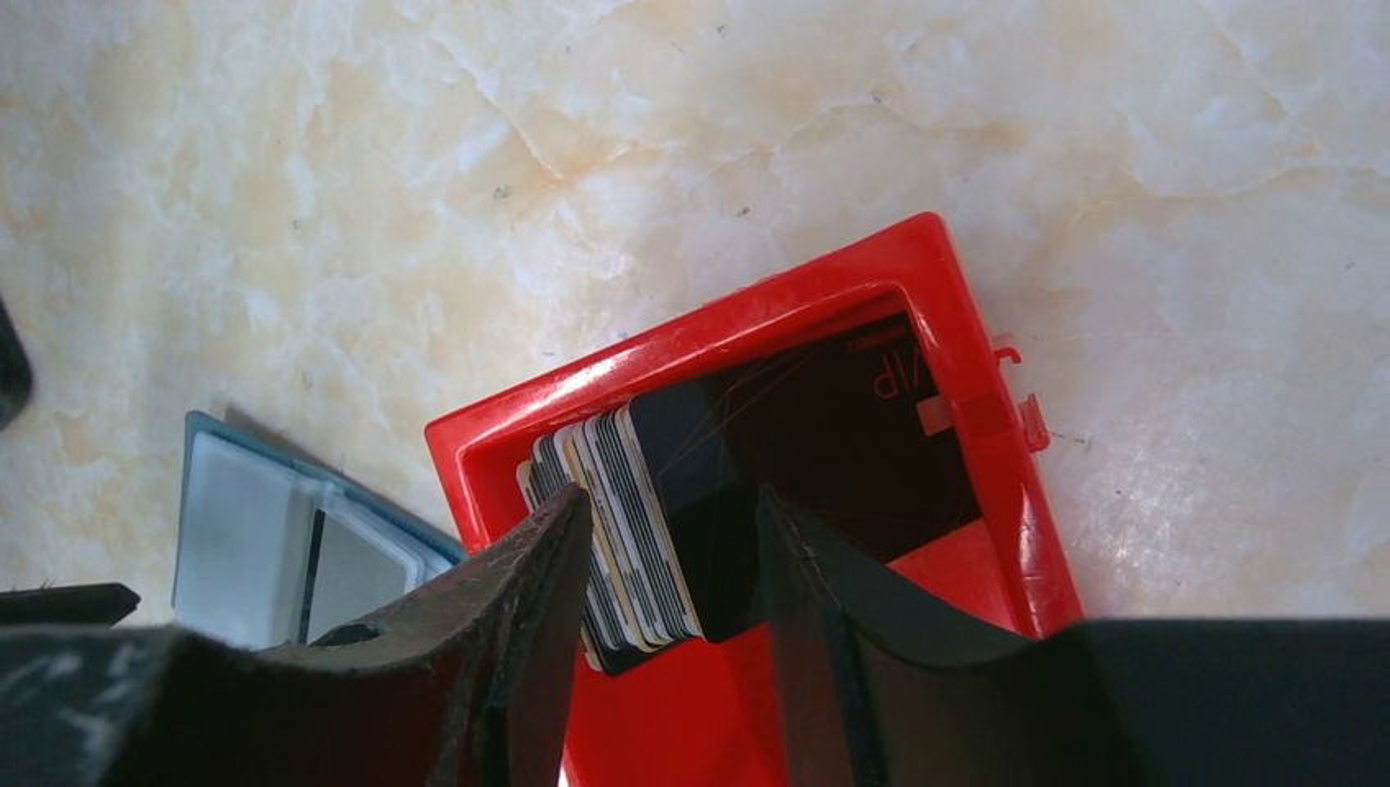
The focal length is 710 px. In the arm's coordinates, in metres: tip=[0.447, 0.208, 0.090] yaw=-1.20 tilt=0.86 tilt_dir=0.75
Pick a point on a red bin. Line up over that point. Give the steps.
Red bin: pixel (689, 336)
Going straight down, the gripper lands at: (676, 495)
Offset right in the picture ≈ 0.005 m
Offset up in the picture ≈ 0.034 m
Picture right, in the arm's axes = (cos(yaw), sin(yaw)) = (cos(-1.20), sin(-1.20)) = (0.362, -0.932)
Picture up, in the arm's axes = (-sin(yaw), cos(yaw)) = (0.932, 0.362)
Move = offset right × picture right + offset up × picture up = 0.005 × (0.362, -0.932) + 0.034 × (0.932, 0.362) = (0.033, 0.008) m
Goal = tip + move = (0.447, 0.208) + (0.033, 0.008) = (0.480, 0.216) m
Distance to move = √(0.033² + 0.008²) = 0.034 m
Lined up to begin with (within 0.02 m)? 0.034 ≥ 0.02, so no
